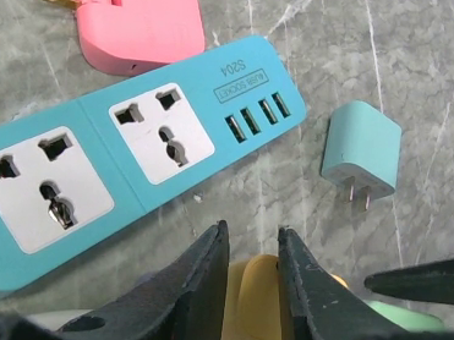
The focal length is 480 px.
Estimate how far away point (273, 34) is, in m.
0.28
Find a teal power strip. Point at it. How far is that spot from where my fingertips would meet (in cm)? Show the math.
Where the fingertips would meet: at (252, 237), depth ≈ 14.9 cm
Teal power strip: at (21, 196), depth ≈ 15.1 cm
Forward = object depth − fingertip depth = 15.1 − 14.9 = 0.2 cm
Right of the fingertips ≈ -7.3 cm
Down from the fingertips ≈ -1.3 cm
Distance = √(forward² + right² + down²) = √(0.2² + (-7.3)² + (-1.3)²) = 7.4 cm
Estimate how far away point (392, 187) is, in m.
0.27
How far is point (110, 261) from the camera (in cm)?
19.1
